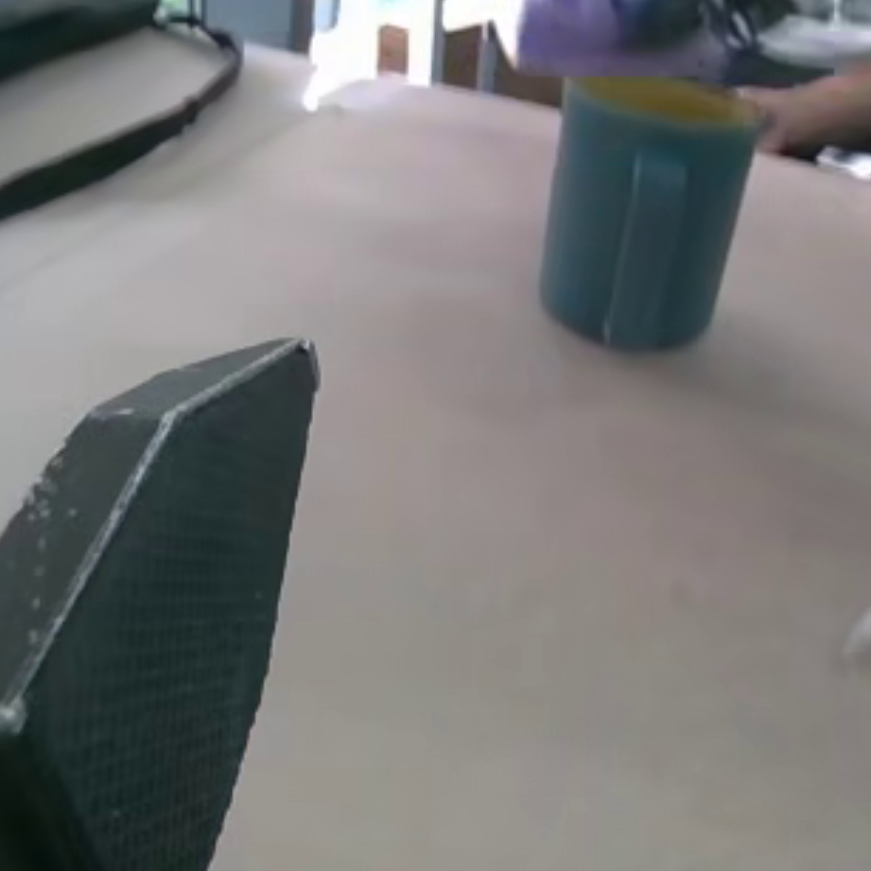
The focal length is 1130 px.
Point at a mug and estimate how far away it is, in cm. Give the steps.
Location: (653, 148)
Edges: (552, 202), (735, 226)
Apparent span = √((735 − 552)² + (226 − 202)²) = 185 px
Real span ≈ 6.8 cm
Distance = focal length × real span / apparent span = 1130 × 6.8 / 185 = 41.5 cm
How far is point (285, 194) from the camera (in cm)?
51.6
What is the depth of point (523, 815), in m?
0.232
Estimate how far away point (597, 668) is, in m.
0.276
